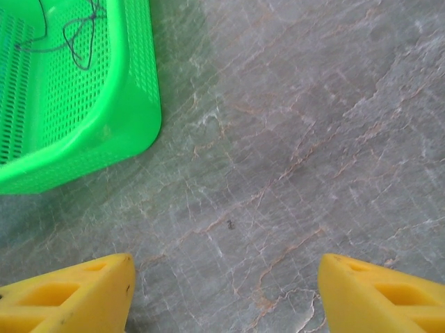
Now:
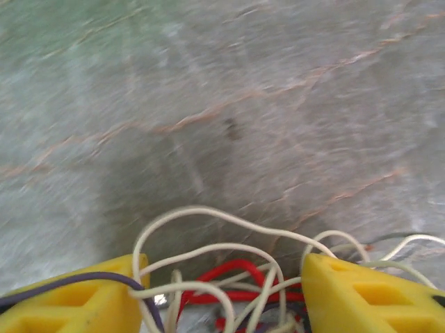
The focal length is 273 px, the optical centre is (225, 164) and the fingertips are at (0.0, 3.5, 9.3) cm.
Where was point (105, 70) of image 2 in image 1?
[181, 211]
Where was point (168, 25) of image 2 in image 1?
[200, 188]
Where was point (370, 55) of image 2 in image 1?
[288, 173]
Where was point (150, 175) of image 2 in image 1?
[201, 252]
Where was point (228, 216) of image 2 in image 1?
[235, 267]
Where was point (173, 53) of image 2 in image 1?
[203, 198]
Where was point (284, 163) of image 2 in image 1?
[257, 236]
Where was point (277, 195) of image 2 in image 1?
[257, 253]
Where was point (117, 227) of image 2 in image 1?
[190, 278]
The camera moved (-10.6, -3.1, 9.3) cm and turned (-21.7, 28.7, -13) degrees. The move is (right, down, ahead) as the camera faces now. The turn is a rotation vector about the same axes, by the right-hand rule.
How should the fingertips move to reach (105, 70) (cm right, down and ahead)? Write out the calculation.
Same point in image 1: (181, 211)
Lens distortion: small
Without the rotation = (181, 211) rotated by (21.7, -28.7, 13) degrees = (10, 70)
Parallax in x = 10 - 105 = -95 px
Pixels from centre = 10 - 225 = -215 px
Depth = (focal length × move right - pixels from centre × move ahead) / parallax = (273 × (-10.6) - (-215) × 9.3) / (-95) = (-2893.8 - (-1999.5)) / (-95) = -894.3 / (-95) = 9.4 cm
Right of the camera = (x - centre x) × depth / focal length = (105 - 225) × 9.4 / 273 = -4.1 cm
Down from the camera = (y - centre y) × depth / focal length = (70 - 164) × 9.4 / 273 = -3.2 cm
From the fingertips = (right, down, depth) - fingertips = (-4.1, -3.2, 9.4) - (0.0, 3.5, 9.3) = (-4.1, -6.7, 0.1) cm
Between the fingers? no
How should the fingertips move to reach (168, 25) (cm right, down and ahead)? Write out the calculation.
Same point in image 1: (200, 188)
Lens distortion: small
Without the rotation = (200, 188) rotated by (21.7, -28.7, 13) degrees = (43, 47)
Parallax in x = 43 - 168 = -125 px
Pixels from centre = 43 - 225 = -182 px
Depth = (focal length × move right - pixels from centre × move ahead) / parallax = (273 × (-10.6) - (-182) × 9.3) / (-125) = (-2893.8 - (-1692.6)) / (-125) = -1201.2 / (-125) = 9.6 cm
Right of the camera = (x - centre x) × depth / focal length = (168 - 225) × 9.6 / 273 = -2.0 cm
Down from the camera = (y - centre y) × depth / focal length = (25 - 164) × 9.6 / 273 = -4.9 cm
From the fingertips = (right, down, depth) - fingertips = (-2.0, -4.9, 9.6) - (0.0, 3.5, 9.3) = (-2.0, -8.4, 0.3) cm
Between the fingers? no
